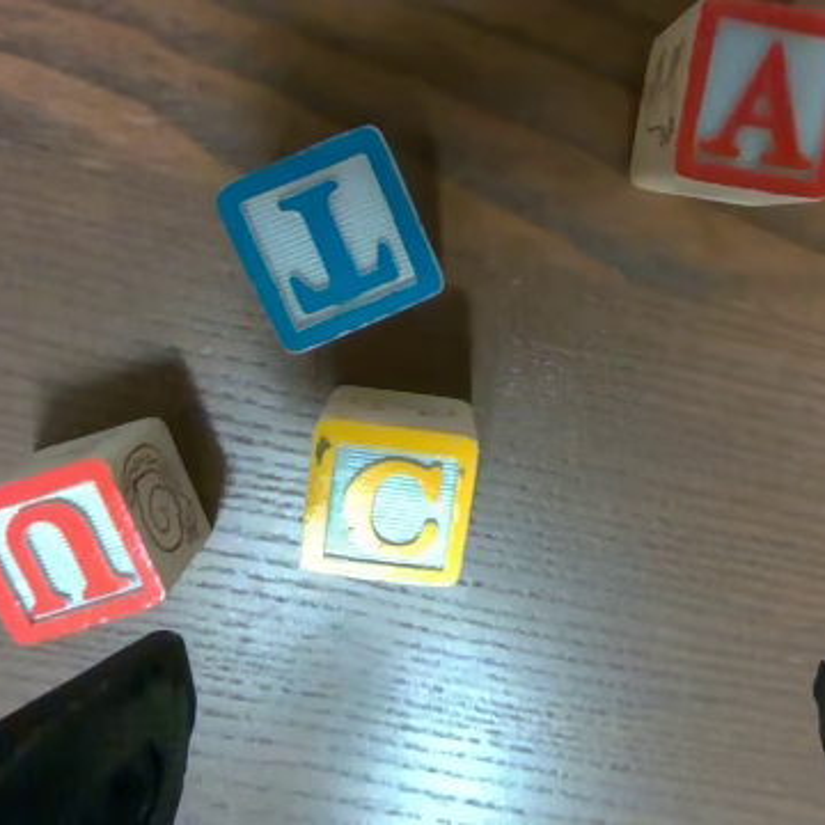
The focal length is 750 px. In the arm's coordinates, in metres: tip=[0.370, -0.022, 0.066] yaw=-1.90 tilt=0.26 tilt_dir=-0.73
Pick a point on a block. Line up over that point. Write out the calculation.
Block: pixel (755, 101)
Going straight down, the gripper lands at: (469, 540)
Offset right in the picture ≈ 0.048 m
Offset up in the picture ≈ 0.079 m
Picture right, in the arm's axes = (cos(yaw), sin(yaw)) = (cos(-1.90), sin(-1.90)) = (-0.323, -0.946)
Picture up, in the arm's axes = (-sin(yaw), cos(yaw)) = (0.946, -0.323)
Move = offset right × picture right + offset up × picture up = 0.048 × (-0.323, -0.946) + 0.079 × (0.946, -0.323) = (0.059, -0.071) m
New position = tip + move = (0.370, -0.022) + (0.059, -0.071) = (0.429, -0.093) m
Distance to move = √(0.059² + (-0.071)²) = 0.092 m
Lined up to begin with (within 0.02 m)? 0.092 ≥ 0.02, so no
